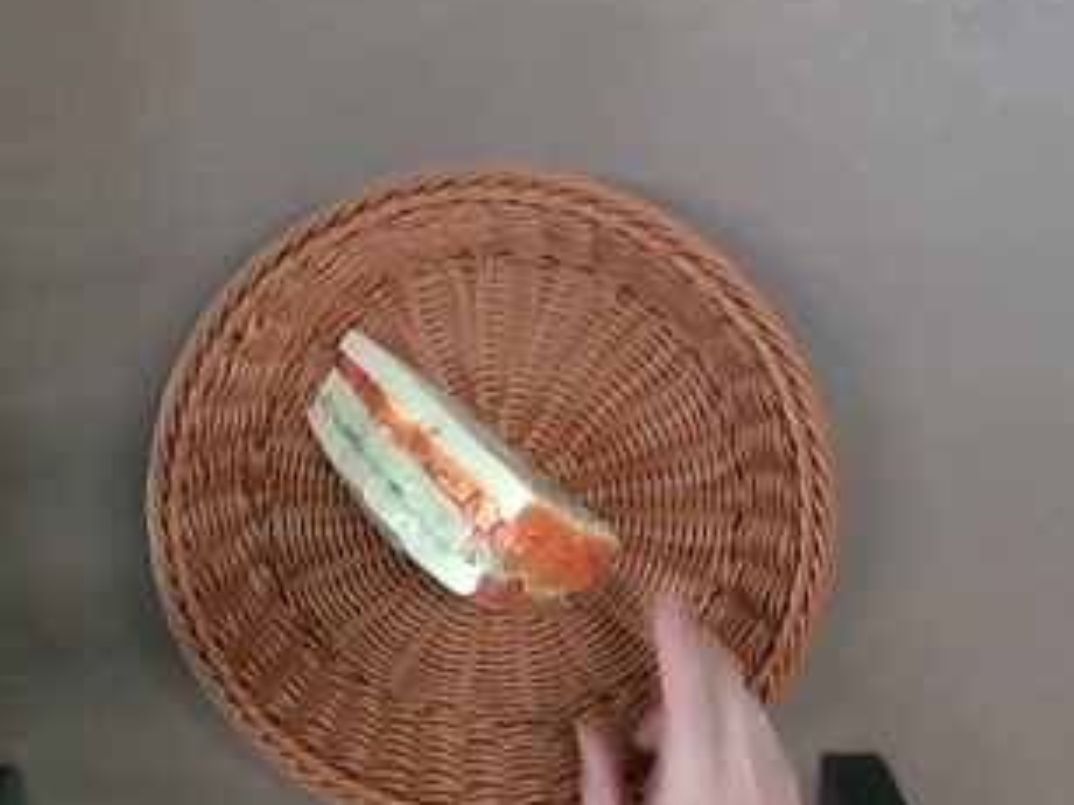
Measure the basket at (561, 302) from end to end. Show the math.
Physical span ≈ 29.1 cm
Edge pixels: (205, 682), (764, 303)
Apparent span = √((764 − 205)² + (682 − 303)²) = 675 px
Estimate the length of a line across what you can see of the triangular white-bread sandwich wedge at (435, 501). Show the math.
Physical span ≈ 5.7 cm
Edge pixels: (399, 546), (492, 432)
Apparent span = √((492 − 399)² + (546 − 432)²) = 147 px
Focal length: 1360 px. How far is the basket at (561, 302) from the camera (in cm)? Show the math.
Depth = focal length × physical span ÷ apparent span = 1360 × 29.1 ÷ 675 = 58.6 cm
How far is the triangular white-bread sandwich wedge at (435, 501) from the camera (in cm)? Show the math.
Depth = focal length × physical span ÷ apparent span = 1360 × 5.7 ÷ 147 = 52.7 cm
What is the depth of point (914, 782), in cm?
64.5
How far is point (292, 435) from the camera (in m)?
0.619
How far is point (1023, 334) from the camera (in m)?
0.622
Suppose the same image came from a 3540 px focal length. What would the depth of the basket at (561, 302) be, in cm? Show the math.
Depth = focal length × physical span ÷ apparent span = 3540 × 29.1 ÷ 675 = 152.6 cm
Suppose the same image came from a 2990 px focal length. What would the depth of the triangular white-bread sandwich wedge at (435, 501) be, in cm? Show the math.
Depth = focal length × physical span ÷ apparent span = 2990 × 5.7 ÷ 147 = 115.9 cm
